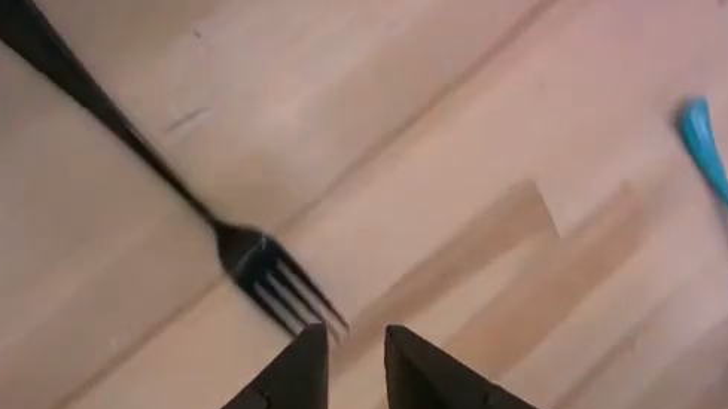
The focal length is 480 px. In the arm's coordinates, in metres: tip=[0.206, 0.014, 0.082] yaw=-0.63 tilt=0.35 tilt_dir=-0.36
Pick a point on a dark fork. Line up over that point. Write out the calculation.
Dark fork: pixel (244, 253)
Going straight down, the gripper lands at: (265, 253)
Offset right in the picture ≈ -0.008 m
Offset up in the picture ≈ 0.001 m
Picture right, in the arm's axes = (cos(yaw), sin(yaw)) = (cos(-0.63), sin(-0.63)) = (0.808, -0.589)
Picture up, in the arm's axes = (-sin(yaw), cos(yaw)) = (0.589, 0.808)
Move = offset right × picture right + offset up × picture up = -0.008 × (0.808, -0.589) + 0.001 × (0.589, 0.808) = (-0.006, 0.006) m
Goal = tip + move = (0.206, 0.014) + (-0.006, 0.006) = (0.200, 0.020) m
Length of the move = √((-0.006)² + 0.006²) = 0.008 m
Lined up already (within 0.02 m)? 0.008 < 0.02, so yes
